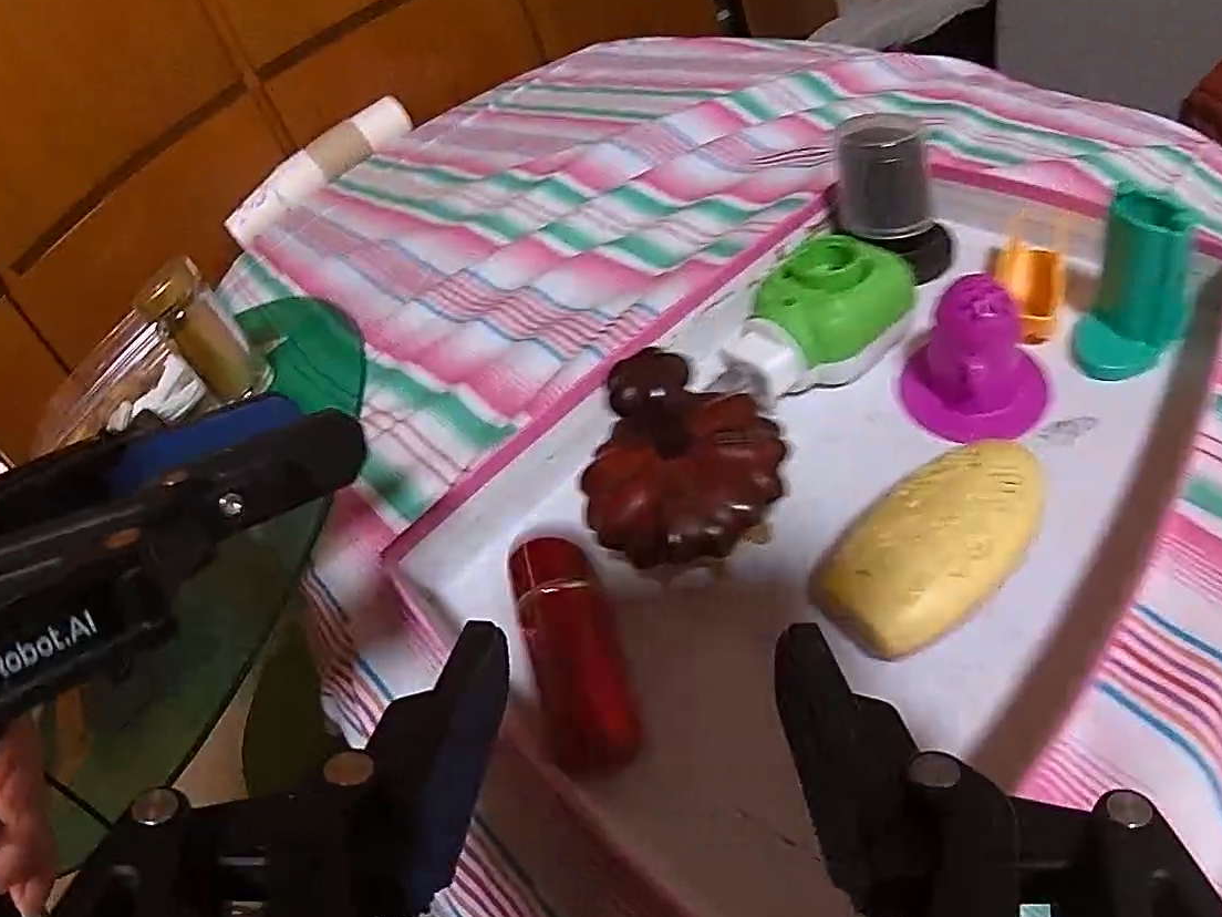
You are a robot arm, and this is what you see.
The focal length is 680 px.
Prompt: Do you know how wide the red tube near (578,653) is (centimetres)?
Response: 2.6 centimetres

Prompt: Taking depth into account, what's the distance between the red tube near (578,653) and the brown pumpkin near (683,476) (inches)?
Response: 2.2 inches

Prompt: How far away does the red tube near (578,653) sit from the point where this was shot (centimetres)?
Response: 17.6 centimetres

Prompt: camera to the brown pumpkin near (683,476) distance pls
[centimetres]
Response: 18.9 centimetres

